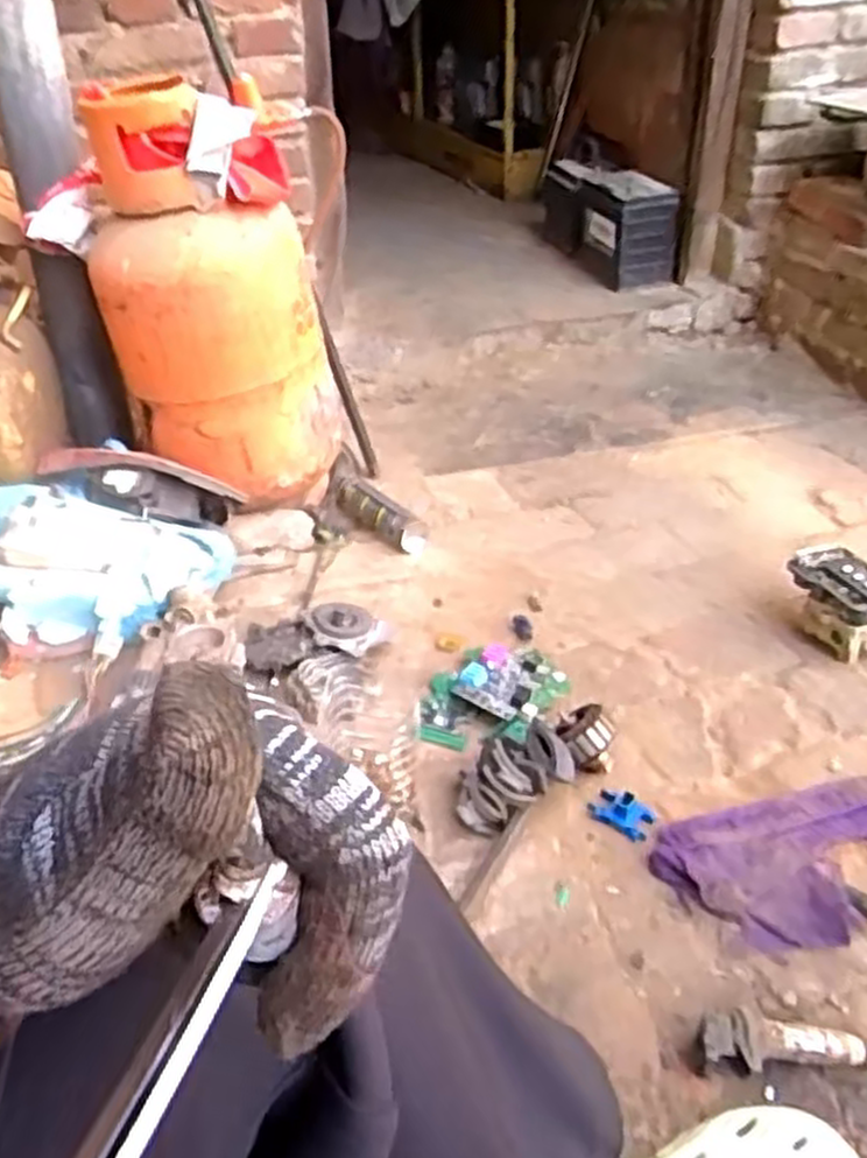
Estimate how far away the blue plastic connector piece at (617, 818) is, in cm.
90.8
